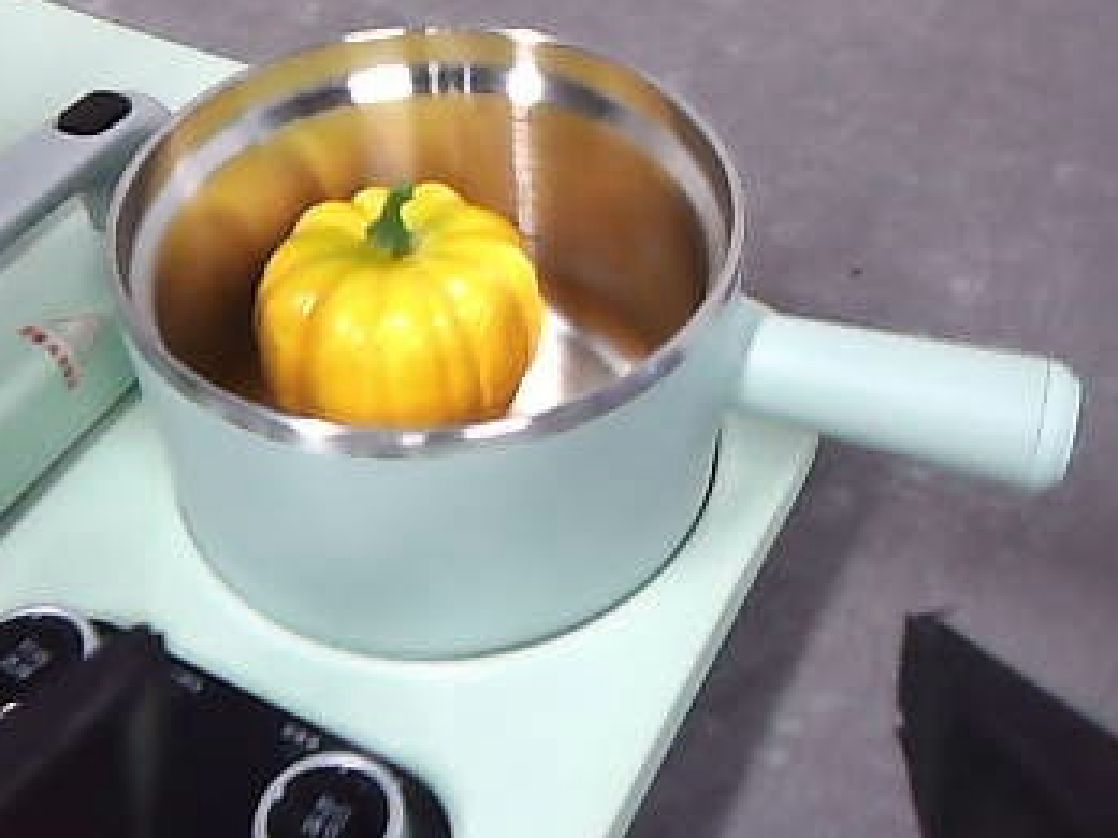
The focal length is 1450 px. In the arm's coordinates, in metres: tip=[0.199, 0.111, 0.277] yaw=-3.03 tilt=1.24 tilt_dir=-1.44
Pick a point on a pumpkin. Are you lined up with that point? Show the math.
Pumpkin: pixel (394, 307)
Spot straight below the gripper: below the image
Offset right in the image: about -0.047 m
Offset up in the image: about 0.221 m
Image right, in the arm's axes = (cos(yaw), sin(yaw)) = (cos(-3.03), sin(-3.03)) = (-0.994, -0.111)
Image up, in the arm's axes = (-sin(yaw), cos(yaw)) = (0.111, -0.994)
Move = offset right * image right + offset up * image up = -0.047 * (-0.994, -0.111) + 0.221 * (0.111, -0.994) = (0.071, -0.214) m
New position = tip + move = (0.199, 0.111) + (0.071, -0.214) = (0.270, -0.103) m
Length of the move = sqrt(0.071^2 + (-0.214)^2) = 0.225 m
Lined up (within 0.02 m)? 0.225 >= 0.02, so no
